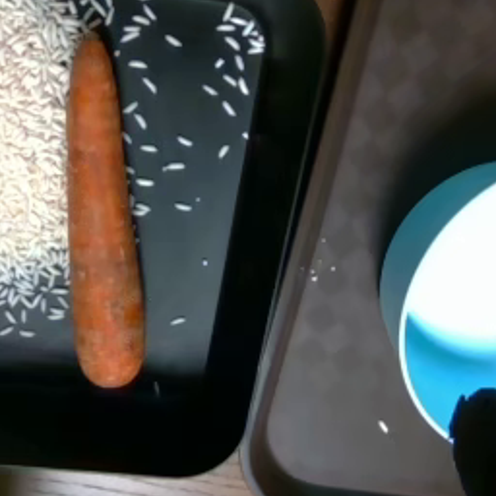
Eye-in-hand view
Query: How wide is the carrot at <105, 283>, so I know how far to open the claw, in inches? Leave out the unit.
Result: 0.9
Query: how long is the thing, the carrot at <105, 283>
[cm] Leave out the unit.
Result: 13.0
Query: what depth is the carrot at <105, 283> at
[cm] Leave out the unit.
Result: 23.1
